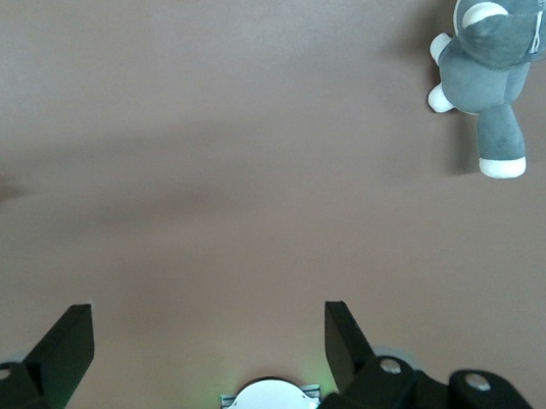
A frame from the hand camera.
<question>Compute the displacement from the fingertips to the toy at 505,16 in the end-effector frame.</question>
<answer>Right: 29.9 cm; up: 18.7 cm; forward: 27.0 cm.</answer>
